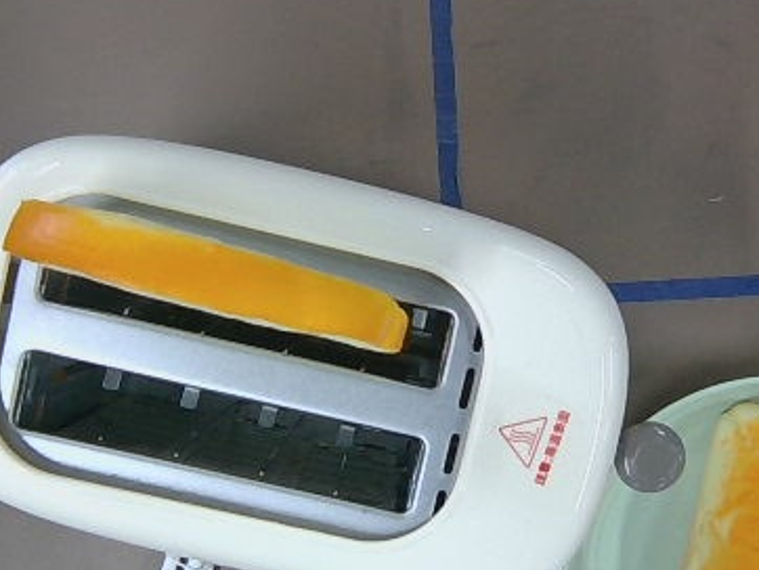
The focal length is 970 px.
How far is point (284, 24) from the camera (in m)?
0.451
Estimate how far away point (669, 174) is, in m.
0.464
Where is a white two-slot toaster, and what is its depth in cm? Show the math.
Location: (432, 470)
Edge pixels: (236, 565), (321, 177)
Size in pixels = sqrt((321 - 236)^2 + (565 - 177)^2) = 397 px
Actual size ≈ 12.8 cm
Depth = focal length * actual size / size in pixels = 970 * 12.8 / 397 = 31.3 cm
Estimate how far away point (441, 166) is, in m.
0.461
